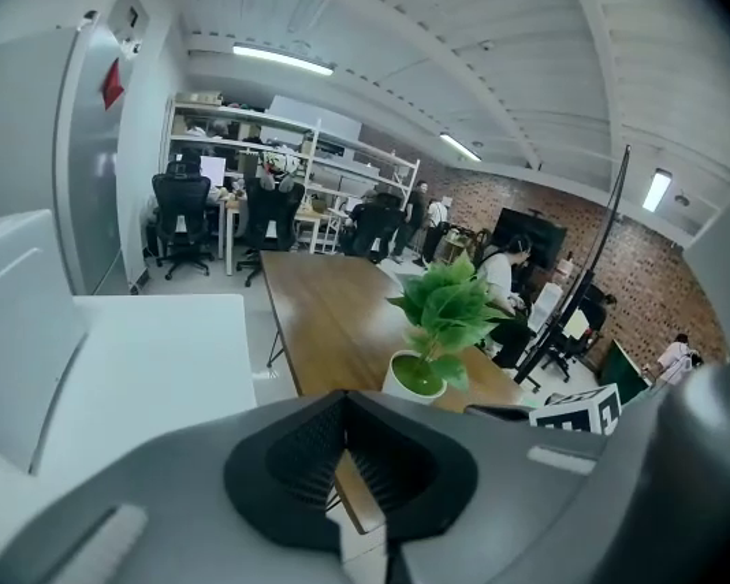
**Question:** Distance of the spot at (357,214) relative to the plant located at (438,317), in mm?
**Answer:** 2290

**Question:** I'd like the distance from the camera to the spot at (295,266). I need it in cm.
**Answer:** 83

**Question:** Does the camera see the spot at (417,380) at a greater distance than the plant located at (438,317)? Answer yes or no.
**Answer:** Yes.

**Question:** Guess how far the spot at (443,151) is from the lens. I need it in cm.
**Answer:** 444

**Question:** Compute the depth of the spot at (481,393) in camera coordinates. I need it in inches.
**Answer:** 19

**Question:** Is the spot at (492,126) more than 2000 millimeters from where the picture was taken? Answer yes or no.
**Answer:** Yes.

